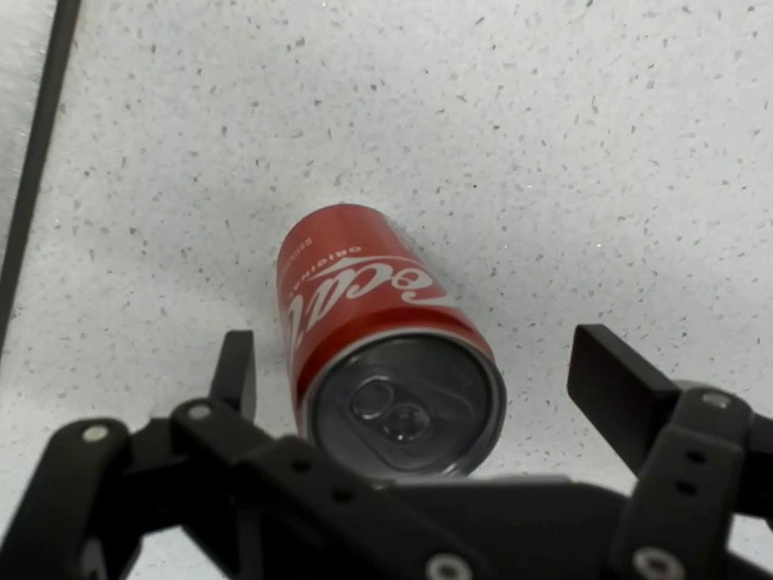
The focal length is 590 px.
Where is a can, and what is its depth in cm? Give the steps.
Position in the image: (389, 338)
Opposite edges: (288, 355), (477, 329)
Size in pixels = √((477 - 288)² + (355 - 329)²) = 191 px
Physical size ≈ 5.2 cm
Distance from the camera = focal length × physical size / size in pixels = 590 × 5.2 / 191 = 16.1 cm
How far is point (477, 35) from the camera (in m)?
0.215
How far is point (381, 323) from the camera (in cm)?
15.0
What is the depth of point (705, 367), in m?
0.283
